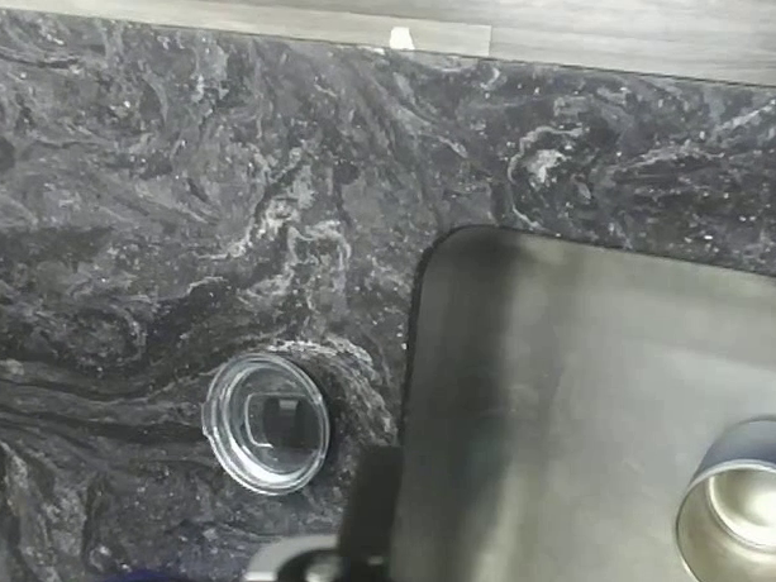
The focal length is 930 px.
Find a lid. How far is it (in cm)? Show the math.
Position in the image: (265, 419)
Edge pixels: (217, 373), (316, 472)
Span in the image = √((316 - 217)² + (472 - 373)²) = 140 px
True span ≈ 9.3 cm
Depth = focal length × true span / span in the image = 930 × 9.3 / 140 = 61.8 cm
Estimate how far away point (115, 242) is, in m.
0.618
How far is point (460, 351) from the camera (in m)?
0.617
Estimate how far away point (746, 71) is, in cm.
118.0
